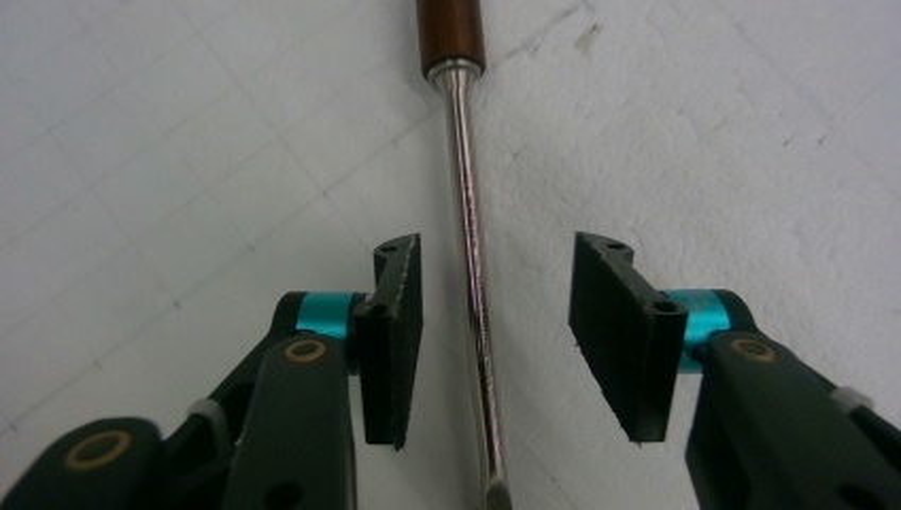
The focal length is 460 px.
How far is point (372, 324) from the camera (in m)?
0.07
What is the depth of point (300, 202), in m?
0.12
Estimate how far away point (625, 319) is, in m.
0.08
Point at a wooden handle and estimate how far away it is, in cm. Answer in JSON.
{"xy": [451, 41], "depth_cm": 11.7}
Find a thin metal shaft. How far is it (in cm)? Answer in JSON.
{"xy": [455, 75], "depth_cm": 12.0}
